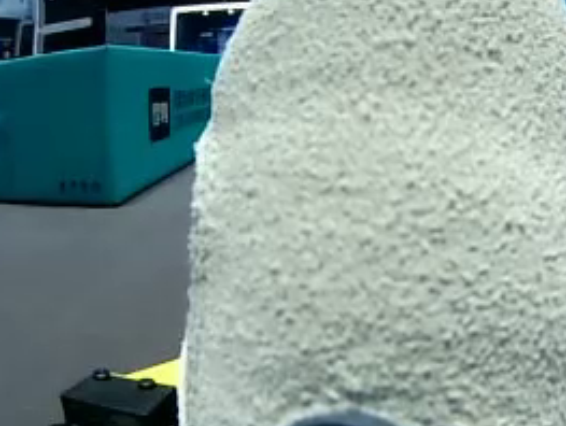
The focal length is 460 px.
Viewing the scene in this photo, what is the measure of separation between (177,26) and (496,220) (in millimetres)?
5810

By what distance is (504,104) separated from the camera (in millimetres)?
54

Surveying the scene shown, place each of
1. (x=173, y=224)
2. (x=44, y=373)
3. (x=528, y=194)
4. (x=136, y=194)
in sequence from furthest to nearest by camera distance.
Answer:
(x=136, y=194) > (x=173, y=224) > (x=44, y=373) > (x=528, y=194)

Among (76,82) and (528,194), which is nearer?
(528,194)

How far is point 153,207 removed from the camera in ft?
1.298

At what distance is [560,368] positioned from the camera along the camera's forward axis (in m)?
0.048

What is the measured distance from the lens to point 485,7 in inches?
2.16

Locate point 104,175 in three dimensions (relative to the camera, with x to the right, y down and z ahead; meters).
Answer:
(-0.164, -0.031, 0.391)

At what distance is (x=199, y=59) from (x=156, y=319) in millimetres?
438

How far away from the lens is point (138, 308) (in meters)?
0.224

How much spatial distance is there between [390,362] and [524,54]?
4.5 centimetres

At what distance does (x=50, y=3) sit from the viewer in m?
5.000

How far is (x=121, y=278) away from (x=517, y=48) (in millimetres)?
250

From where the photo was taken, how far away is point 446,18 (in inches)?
2.18

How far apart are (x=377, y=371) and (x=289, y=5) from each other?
5.2 centimetres

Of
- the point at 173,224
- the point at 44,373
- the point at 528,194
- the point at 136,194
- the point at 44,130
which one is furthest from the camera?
the point at 136,194

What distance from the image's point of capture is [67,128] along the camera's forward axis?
1.257 feet

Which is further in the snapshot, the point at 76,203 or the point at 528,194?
the point at 76,203

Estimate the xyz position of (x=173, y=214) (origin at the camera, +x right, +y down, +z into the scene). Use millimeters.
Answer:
(-94, 2, 379)

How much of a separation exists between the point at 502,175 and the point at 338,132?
0.022 metres

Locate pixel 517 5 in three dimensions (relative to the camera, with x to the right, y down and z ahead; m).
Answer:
(0.033, -0.031, 0.055)

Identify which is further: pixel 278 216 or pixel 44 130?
pixel 44 130

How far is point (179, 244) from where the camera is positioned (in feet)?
1.025
